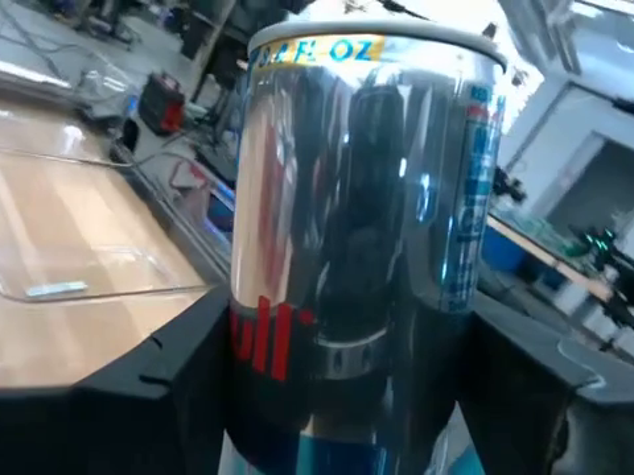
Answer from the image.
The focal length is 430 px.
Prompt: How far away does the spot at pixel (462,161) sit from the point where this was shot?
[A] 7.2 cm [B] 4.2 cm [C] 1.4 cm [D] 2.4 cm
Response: A

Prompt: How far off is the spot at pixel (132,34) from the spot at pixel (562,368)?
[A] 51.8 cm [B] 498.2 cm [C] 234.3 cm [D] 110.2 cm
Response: B

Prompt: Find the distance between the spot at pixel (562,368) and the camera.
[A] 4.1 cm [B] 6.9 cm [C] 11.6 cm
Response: B

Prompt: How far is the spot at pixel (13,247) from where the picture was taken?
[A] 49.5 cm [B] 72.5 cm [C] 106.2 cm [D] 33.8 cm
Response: D

